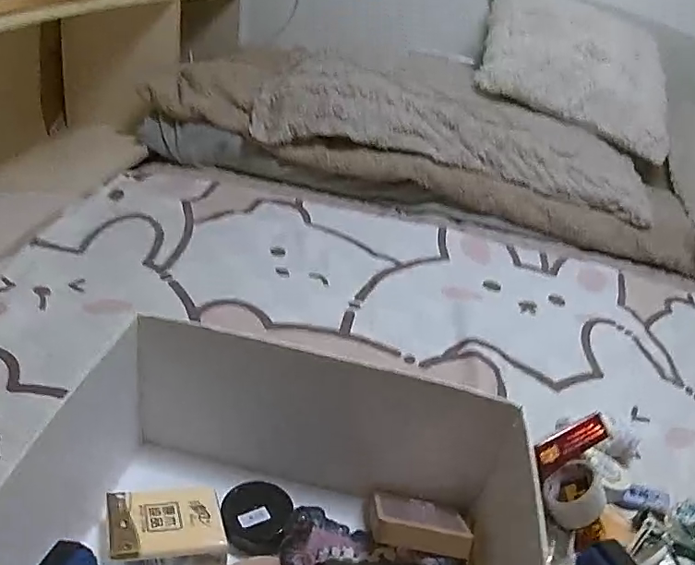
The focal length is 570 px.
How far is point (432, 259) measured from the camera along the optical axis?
73.9cm

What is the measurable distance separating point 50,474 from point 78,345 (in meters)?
0.249

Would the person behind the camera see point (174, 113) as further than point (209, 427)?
Yes

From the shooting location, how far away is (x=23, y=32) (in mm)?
817

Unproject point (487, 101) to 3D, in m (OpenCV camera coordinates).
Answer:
(0.242, -0.323, 0.940)

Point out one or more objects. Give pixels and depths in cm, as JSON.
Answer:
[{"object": "white box", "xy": [329, 369], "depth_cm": 35.3}]

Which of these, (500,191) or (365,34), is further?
(365,34)

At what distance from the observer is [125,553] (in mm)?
285

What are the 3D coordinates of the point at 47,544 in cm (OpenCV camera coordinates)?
(-16.8, 13.9, 25.8)

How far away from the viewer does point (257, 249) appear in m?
0.698

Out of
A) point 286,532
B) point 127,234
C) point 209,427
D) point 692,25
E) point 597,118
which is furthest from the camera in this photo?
point 692,25

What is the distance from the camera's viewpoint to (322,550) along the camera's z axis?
0.315 m

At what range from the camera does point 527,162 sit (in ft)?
2.860

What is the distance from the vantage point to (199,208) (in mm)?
759

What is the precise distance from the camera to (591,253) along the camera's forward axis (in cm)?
84.5

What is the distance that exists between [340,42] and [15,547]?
121.1cm

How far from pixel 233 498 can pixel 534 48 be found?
3.042 feet

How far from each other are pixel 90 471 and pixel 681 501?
46.2 cm
